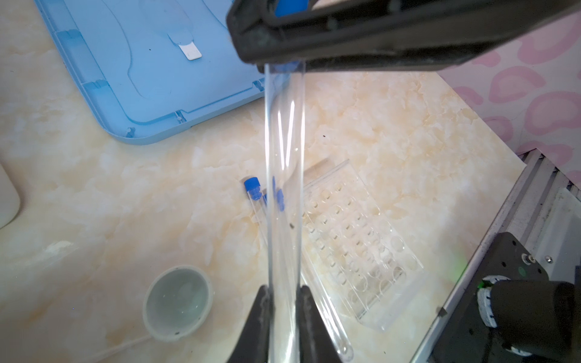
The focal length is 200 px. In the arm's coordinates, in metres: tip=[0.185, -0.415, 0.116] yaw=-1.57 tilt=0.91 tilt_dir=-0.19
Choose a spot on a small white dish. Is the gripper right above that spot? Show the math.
Small white dish: at (178, 299)
Going straight down, the gripper lands at: (253, 289)
Offset right in the image ≈ -0.061 m
Offset up in the image ≈ -0.005 m
Image right, in the arm's axes = (cos(yaw), sin(yaw)) = (cos(-1.57), sin(-1.57)) = (0.001, -1.000)
Image up, in the arm's axes = (-sin(yaw), cos(yaw)) = (1.000, 0.001)
Move = offset right × image right + offset up × image up = -0.061 × (0.001, -1.000) + (-0.005) × (1.000, 0.001) = (-0.005, 0.061) m
New position = tip + move = (0.185, -0.415) + (-0.005, 0.061) = (0.180, -0.354) m
Distance to move = √((-0.005)² + 0.061²) = 0.061 m
Lined up (within 0.02 m)? 0.061 ≥ 0.02, so no
